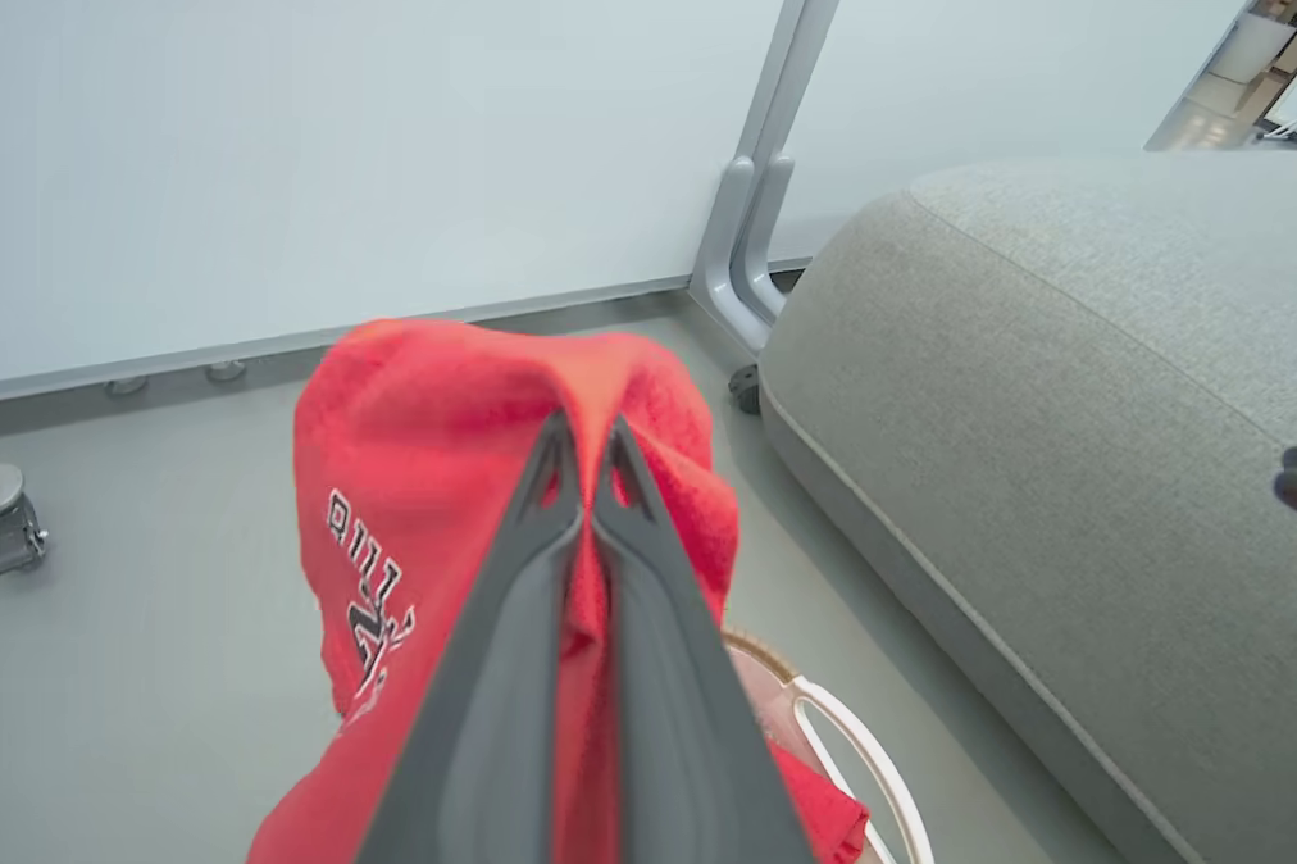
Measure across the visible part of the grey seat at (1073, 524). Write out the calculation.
Physical span ~ 48.4 cm
Endpoints: (1073, 162), (1073, 796)
Apparent span = 796 - 162 = 634 px
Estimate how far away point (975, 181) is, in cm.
47.9
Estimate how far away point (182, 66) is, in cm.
42.2
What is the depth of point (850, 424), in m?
0.516
